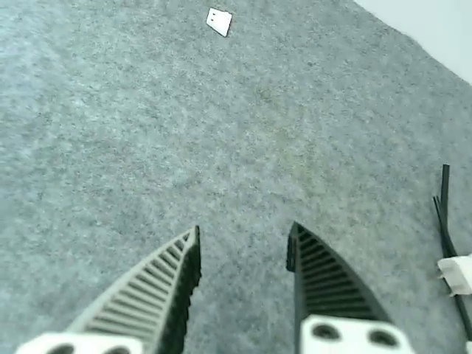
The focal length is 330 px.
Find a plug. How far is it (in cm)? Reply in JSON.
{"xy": [457, 273], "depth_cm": 21.8}
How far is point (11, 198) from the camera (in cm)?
18.5
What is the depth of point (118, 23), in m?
0.263
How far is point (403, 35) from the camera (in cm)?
35.3
